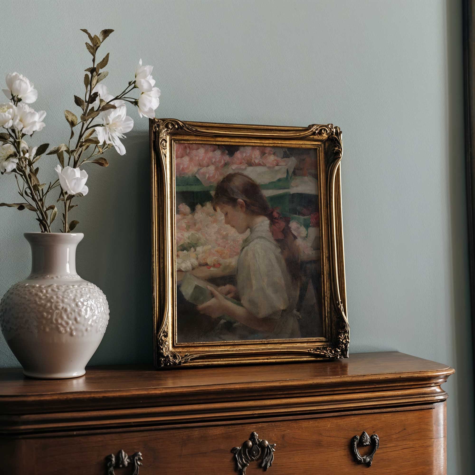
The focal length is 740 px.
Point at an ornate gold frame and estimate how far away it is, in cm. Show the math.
Location: (166, 244)
Opposite edges: (233, 124), (258, 362)
Size in the image = √((258 - 233)² + (362 - 124)²) = 239 px
Real size ≈ 42.8 cm
Distance from the camera = focal length · real size / size in the image = 740 · 42.8 / 239 = 132.5 cm
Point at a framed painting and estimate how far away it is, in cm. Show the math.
Location: (246, 244)
Opposite edges: (239, 124), (254, 362)
Size in the image = √((254 - 239)² + (362 - 124)²) = 238 px
Real size ≈ 43.2 cm
Distance from the camera = focal length · real size / size in the image = 740 · 43.2 / 238 = 134.3 cm
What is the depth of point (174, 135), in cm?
132.1
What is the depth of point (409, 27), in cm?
148.6
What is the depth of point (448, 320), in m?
1.476
